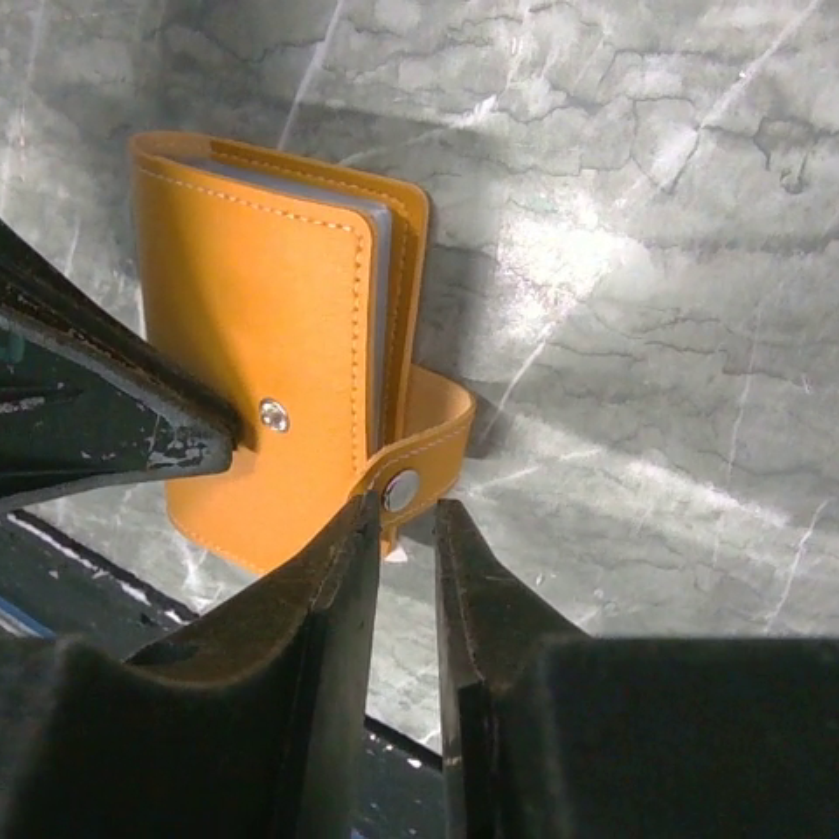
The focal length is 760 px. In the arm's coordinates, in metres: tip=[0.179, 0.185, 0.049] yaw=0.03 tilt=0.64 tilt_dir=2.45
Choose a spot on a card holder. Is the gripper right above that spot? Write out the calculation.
Card holder: pixel (263, 350)
Spot straight below the gripper: (465, 454)
Gap right in the image ~ -0.040 m
Gap up in the image ~ 0.023 m
Image right, in the arm's axes = (cos(yaw), sin(yaw)) = (cos(0.03), sin(0.03)) = (1.000, 0.030)
Image up, in the arm's axes = (-sin(yaw), cos(yaw)) = (-0.030, 1.000)
Move = gap right * image right + gap up * image up = -0.040 * (1.000, 0.030) + 0.023 * (-0.030, 1.000) = (-0.041, 0.022) m
Target = tip + move = (0.179, 0.185) + (-0.041, 0.022) = (0.138, 0.207) m
Length of the move = sqrt((-0.041)**2 + 0.022**2) = 0.047 m
Lined up (within 0.02 m)? 0.047 >= 0.02, so no
